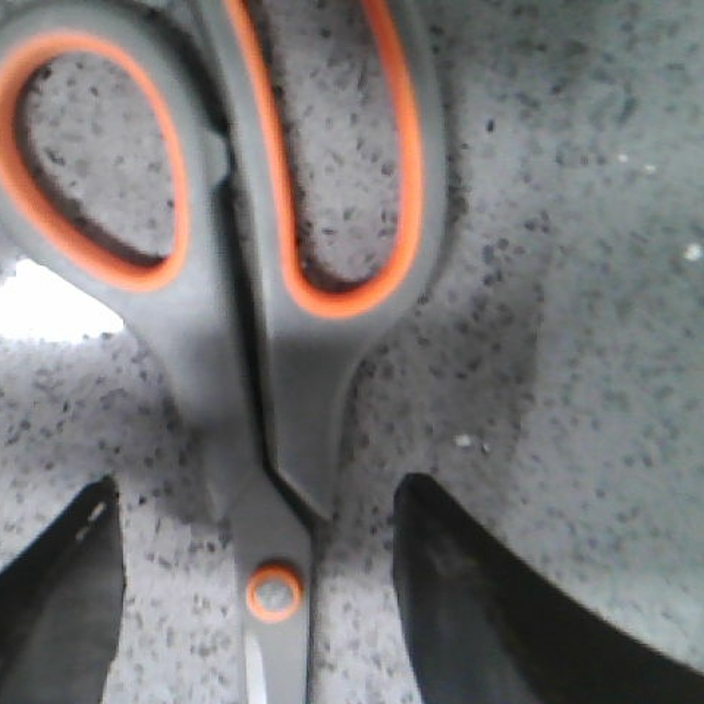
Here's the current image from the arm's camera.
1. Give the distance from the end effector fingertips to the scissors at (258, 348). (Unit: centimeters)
Approximately 3 centimeters
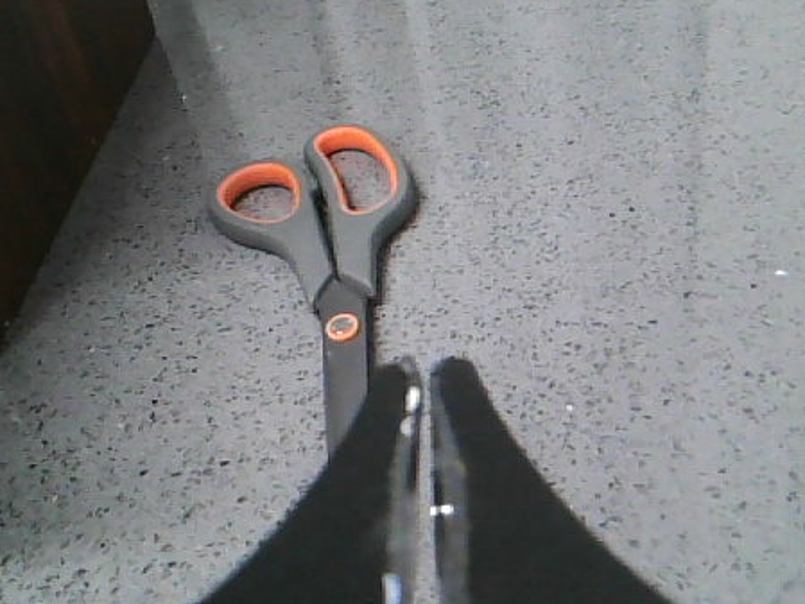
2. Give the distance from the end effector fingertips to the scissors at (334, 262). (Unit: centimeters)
Approximately 19 centimeters
